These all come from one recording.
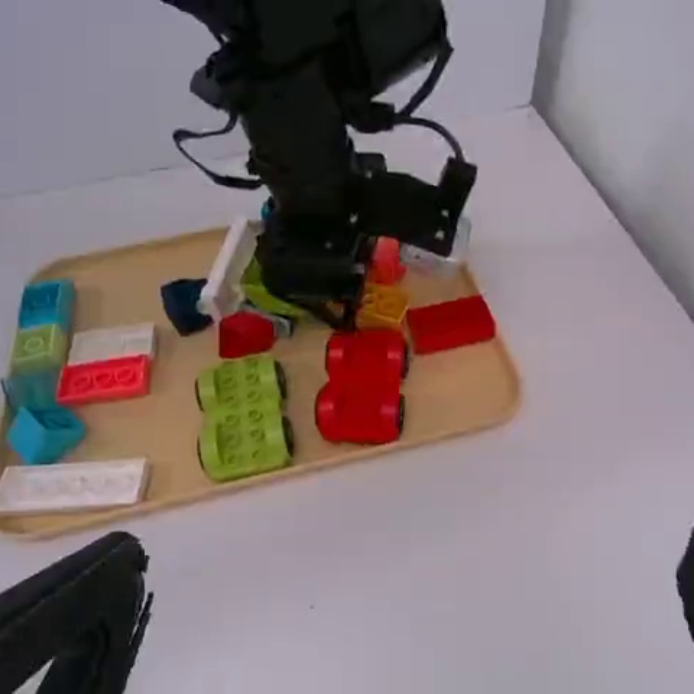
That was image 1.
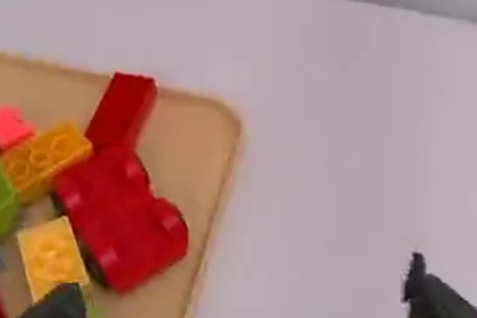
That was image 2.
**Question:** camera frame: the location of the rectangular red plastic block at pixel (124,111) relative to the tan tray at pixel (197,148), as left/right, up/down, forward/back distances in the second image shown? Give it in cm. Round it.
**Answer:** 5 to the left, then 3 up, then 1 back

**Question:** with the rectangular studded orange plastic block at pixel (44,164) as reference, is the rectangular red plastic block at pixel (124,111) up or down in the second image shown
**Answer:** up

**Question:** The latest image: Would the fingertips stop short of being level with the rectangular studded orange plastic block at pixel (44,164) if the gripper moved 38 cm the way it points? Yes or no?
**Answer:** No

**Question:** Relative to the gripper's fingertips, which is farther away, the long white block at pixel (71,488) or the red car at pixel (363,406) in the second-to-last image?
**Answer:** long white block

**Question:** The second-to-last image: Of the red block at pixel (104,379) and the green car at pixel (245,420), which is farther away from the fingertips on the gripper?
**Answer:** red block

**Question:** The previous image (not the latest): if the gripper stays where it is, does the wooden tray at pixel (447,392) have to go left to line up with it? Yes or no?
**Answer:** Yes

